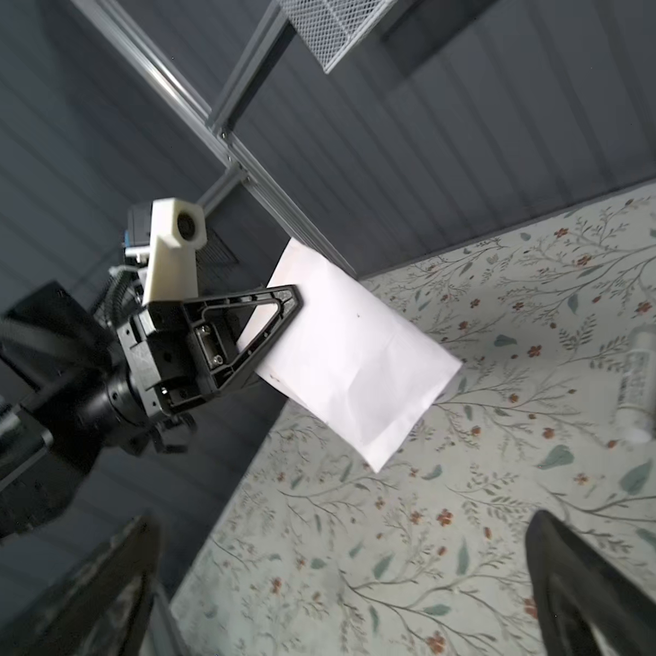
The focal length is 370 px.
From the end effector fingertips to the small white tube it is 331 mm.
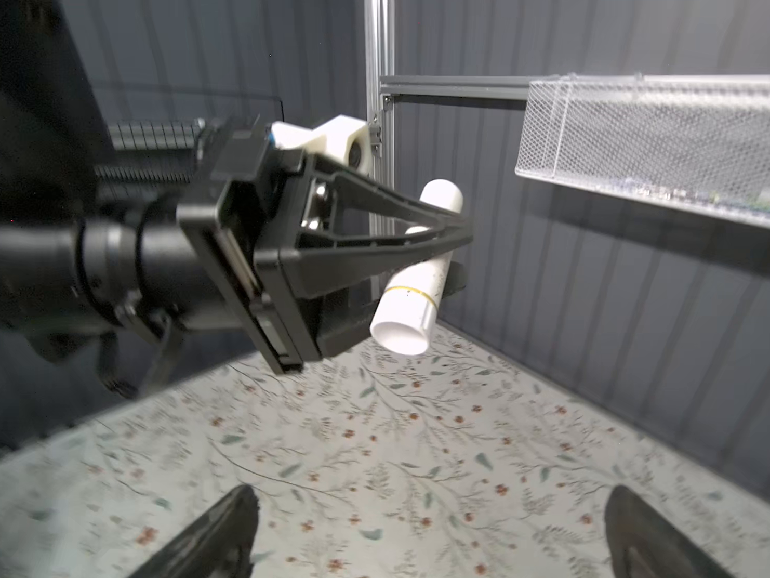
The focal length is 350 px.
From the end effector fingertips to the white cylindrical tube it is 62 mm.
